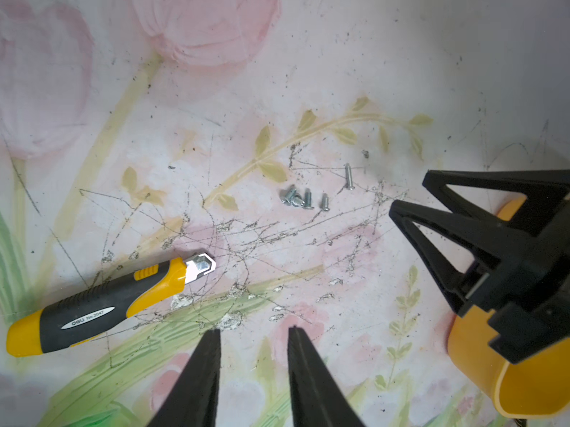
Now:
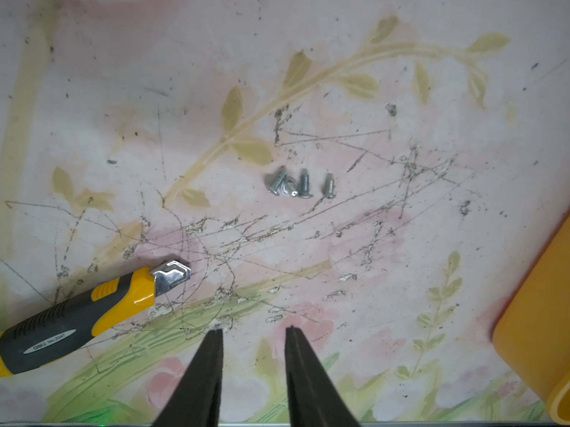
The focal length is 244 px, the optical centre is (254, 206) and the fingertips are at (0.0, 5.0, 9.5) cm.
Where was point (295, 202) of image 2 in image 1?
[300, 213]
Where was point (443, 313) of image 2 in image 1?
[408, 322]
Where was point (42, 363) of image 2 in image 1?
[73, 342]
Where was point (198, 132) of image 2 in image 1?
[237, 153]
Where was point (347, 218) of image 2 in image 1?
[336, 230]
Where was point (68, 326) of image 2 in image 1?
[109, 303]
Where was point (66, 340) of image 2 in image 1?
[102, 317]
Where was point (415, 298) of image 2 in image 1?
[387, 305]
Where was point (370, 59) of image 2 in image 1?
[352, 120]
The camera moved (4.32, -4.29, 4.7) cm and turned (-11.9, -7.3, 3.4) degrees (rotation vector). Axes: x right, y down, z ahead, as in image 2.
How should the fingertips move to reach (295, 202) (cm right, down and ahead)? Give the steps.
Same point in image 1: (300, 213)
Lens distortion: small
With the camera's turn undone = (300, 213) rotated by (11.9, 7.3, -3.4) degrees = (333, 157)
Disparity in y = 157 − 202 = -45 px
Pixels from centre = 157 − 206 = -49 px
Depth = (focal length × move down − pixels from centre × move ahead) ÷ disparity = (244 × (-4.29) − (-49) × 4.7) ÷ (-45) = (-1046.76 − (-230.3)) ÷ (-45) = -816.46 ÷ (-45) = 18.1 cm
Right of the camera = (x − centre x) × depth ÷ focal length = (295 − 254) × 18.1 ÷ 244 = 3.0 cm
Down from the camera = (y − centre y) × depth ÷ focal length = (202 − 206) × 18.1 ÷ 244 = -0.3 cm
Offset = (right, down, depth) − fingertips = (3.0, -0.3, 18.1) − (0.0, 5.0, 9.5) = (3.0, -5.3, 8.6) cm
Between the fingers? no
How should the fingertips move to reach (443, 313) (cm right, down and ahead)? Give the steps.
Same point in image 1: (408, 322)
Lens distortion: small
With the camera's turn undone = (408, 322) rotated by (11.9, 7.3, -3.4) degrees = (447, 262)
Disparity in y = 262 − 313 = -51 px
Pixels from centre = 262 − 206 = 56 px
Depth = (focal length × move down − pixels from centre × move ahead) ÷ disparity = (244 × (-4.29) − 56 × 4.7) ÷ (-51) = (-1046.76 − 263.2) ÷ (-51) = -1309.96 ÷ (-51) = 25.7 cm
Right of the camera ≈ 20.0 cm
Down from the camera ≈ 10.6 cm
Offset = (right, down, depth) − fingertips = (20.0, 10.6, 25.7) − (0.0, 5.0, 9.5) = (20.0, 5.6, 16.2) cm
Between the fingers? no
